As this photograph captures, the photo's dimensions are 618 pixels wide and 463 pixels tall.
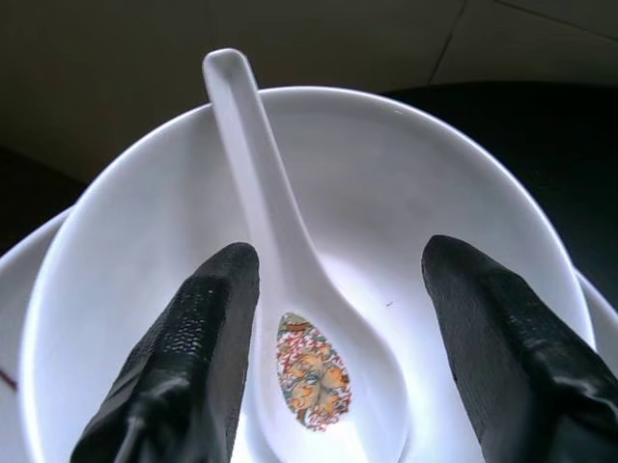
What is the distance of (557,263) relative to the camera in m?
0.12

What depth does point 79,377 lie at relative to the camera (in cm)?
11.0

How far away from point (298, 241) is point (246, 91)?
58 mm

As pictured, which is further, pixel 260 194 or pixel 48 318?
pixel 260 194

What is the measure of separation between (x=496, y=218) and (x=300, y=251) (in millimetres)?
72

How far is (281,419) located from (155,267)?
0.07 metres

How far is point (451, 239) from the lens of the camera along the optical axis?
102mm

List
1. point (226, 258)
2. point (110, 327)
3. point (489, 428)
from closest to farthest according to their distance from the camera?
point (489, 428) < point (226, 258) < point (110, 327)

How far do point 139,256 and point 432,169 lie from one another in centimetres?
11.2

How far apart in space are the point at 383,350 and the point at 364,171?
0.07 metres

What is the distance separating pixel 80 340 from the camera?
0.11 metres

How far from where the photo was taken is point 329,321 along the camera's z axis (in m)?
0.15

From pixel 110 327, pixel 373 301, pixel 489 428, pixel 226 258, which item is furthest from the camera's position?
pixel 373 301

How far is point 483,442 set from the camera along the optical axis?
7.3cm

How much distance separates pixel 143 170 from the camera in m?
0.13

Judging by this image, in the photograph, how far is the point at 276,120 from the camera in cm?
14.5

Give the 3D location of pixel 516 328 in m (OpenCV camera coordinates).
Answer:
(0.033, 0.016, 0.063)

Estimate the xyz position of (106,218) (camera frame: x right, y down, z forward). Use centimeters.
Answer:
(-6.4, -0.3, 12.4)

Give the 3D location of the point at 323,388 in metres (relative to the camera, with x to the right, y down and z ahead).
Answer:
(0.006, 0.062, 0.150)

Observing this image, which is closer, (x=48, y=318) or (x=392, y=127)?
(x=48, y=318)

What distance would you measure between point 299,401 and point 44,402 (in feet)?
0.27

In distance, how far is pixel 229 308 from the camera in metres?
0.07
